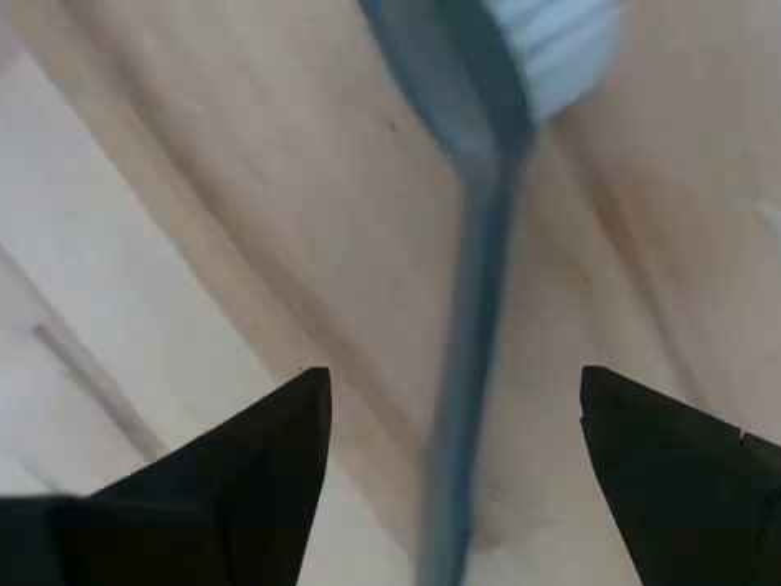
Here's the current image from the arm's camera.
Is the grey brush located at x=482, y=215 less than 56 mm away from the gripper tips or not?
yes
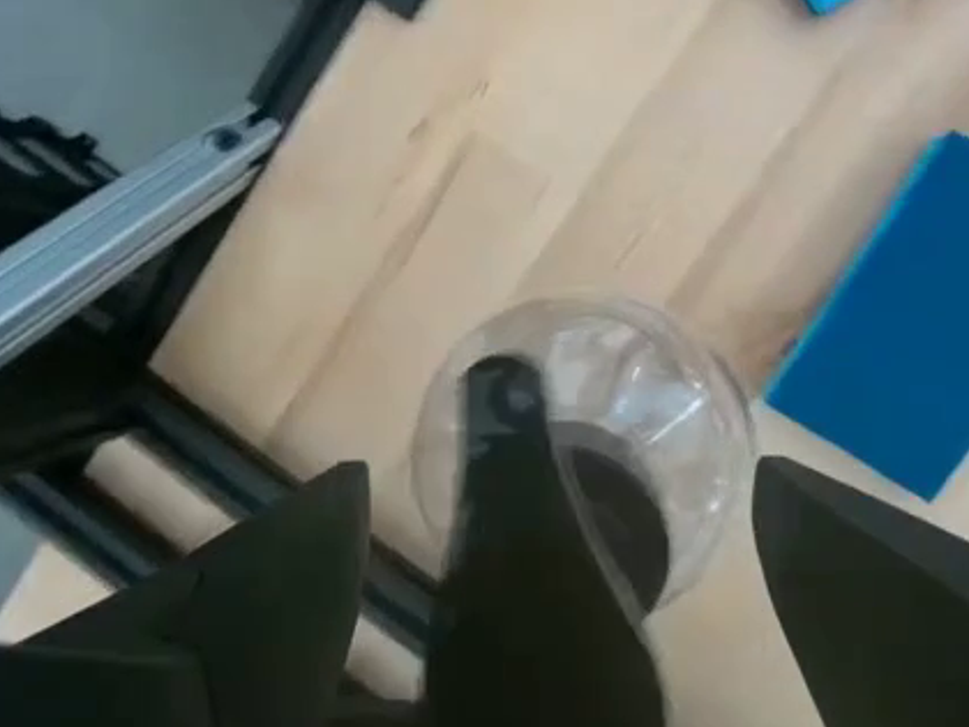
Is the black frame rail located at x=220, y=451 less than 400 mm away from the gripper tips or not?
yes
